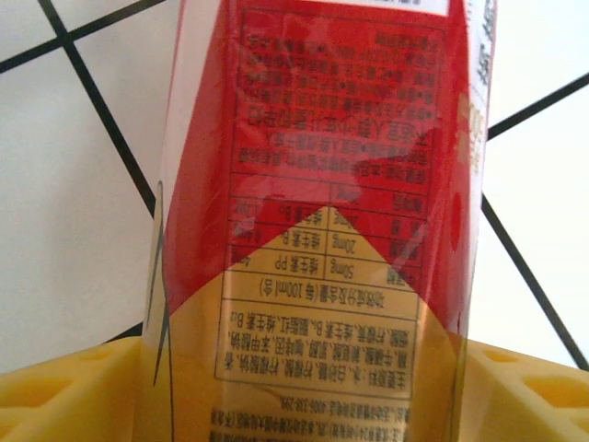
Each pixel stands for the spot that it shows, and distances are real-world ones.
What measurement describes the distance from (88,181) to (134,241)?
0.025 m

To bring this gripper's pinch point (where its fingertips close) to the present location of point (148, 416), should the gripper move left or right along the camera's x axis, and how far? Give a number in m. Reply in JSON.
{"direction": "left", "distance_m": 0.027}

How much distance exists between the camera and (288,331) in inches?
2.17

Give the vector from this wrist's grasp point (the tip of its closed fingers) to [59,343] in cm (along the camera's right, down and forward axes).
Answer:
(-7.4, 0.3, 1.9)

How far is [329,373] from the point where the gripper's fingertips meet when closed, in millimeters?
41

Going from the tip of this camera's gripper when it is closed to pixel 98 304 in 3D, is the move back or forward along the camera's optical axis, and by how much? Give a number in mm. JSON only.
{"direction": "forward", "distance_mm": 21}

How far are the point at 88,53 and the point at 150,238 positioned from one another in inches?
2.69

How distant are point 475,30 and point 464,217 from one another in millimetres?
33

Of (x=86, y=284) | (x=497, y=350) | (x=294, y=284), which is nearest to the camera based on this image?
(x=294, y=284)

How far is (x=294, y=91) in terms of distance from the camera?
0.060 meters

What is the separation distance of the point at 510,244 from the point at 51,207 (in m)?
0.156

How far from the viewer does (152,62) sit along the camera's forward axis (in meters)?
0.126

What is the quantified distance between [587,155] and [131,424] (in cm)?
16.9

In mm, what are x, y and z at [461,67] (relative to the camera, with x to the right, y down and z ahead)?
(29, -27, 62)

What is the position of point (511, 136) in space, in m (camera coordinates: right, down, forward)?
(0.079, -0.031, 0.131)

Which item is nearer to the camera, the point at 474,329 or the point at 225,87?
the point at 225,87

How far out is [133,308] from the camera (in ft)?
0.379

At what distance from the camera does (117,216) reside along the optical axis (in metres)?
0.119

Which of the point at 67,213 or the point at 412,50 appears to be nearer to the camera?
the point at 412,50

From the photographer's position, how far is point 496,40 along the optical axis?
0.133 m

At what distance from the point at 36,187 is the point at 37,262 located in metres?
0.025

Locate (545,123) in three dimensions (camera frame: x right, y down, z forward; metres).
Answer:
(0.093, -0.037, 0.133)

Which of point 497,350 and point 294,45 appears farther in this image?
point 497,350

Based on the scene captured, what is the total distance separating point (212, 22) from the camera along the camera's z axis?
64mm

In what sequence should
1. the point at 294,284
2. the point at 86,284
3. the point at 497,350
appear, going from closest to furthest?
the point at 294,284 → the point at 497,350 → the point at 86,284

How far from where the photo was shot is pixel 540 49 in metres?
0.136

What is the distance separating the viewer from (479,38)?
0.210 ft
